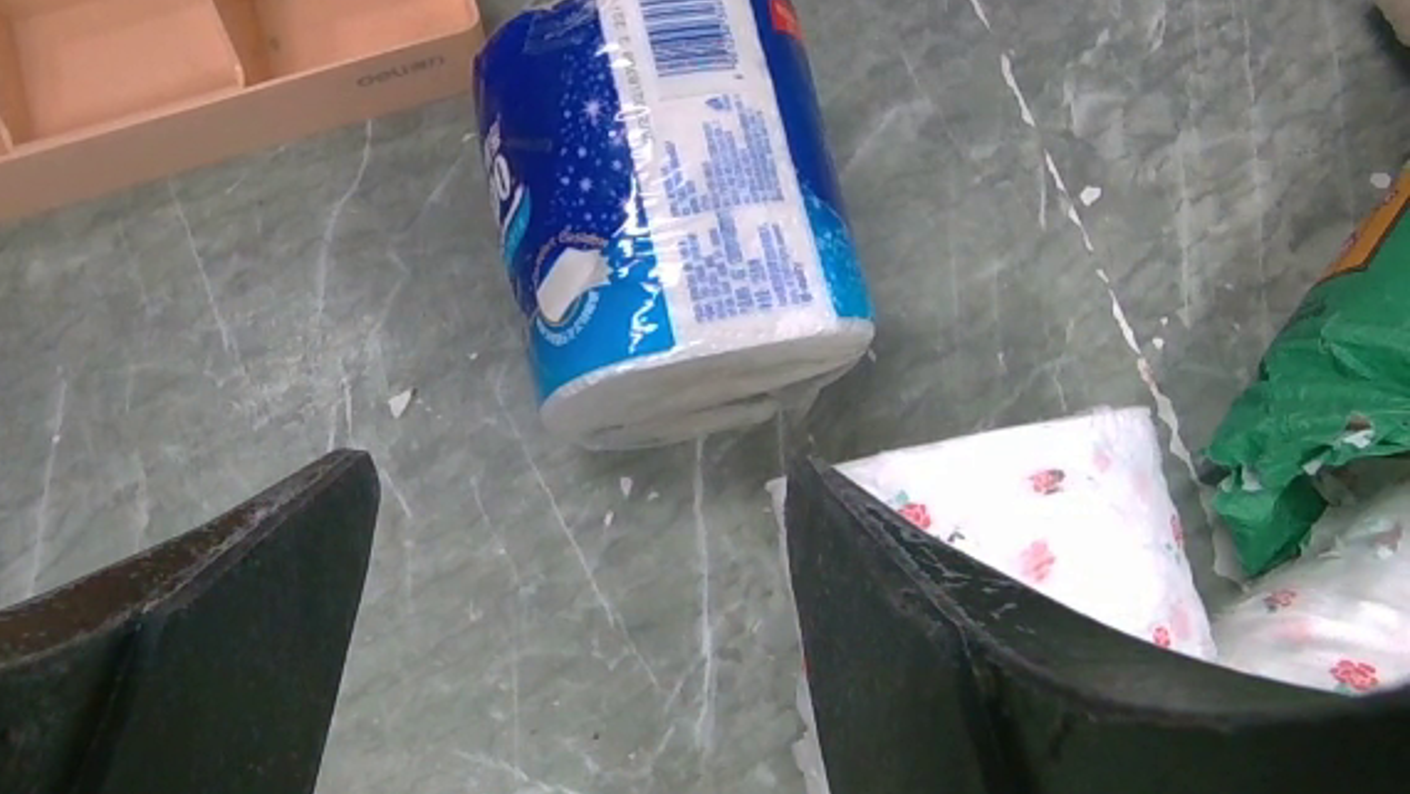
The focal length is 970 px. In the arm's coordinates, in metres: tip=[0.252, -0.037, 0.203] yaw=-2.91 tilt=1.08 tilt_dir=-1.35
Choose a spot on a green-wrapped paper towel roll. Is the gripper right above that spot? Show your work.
Green-wrapped paper towel roll: at (1324, 404)
Spot straight below the gripper: (620, 534)
Error right in the picture ≈ 0.203 m
Error up in the picture ≈ 0.035 m
Picture right, in the arm's axes = (cos(yaw), sin(yaw)) = (cos(-2.91), sin(-2.91)) = (-0.973, -0.230)
Picture up, in the arm's axes = (-sin(yaw), cos(yaw)) = (0.230, -0.973)
Move = error right · picture right + error up · picture up = 0.203 · (-0.973, -0.230) + 0.035 · (0.230, -0.973) = (-0.189, -0.081) m
New position = tip + move = (0.252, -0.037) + (-0.189, -0.081) = (0.063, -0.118) m
Length of the move = √((-0.189)² + (-0.081)²) = 0.206 m
Lined up (within 0.02 m)? 0.206 ≥ 0.02, so no
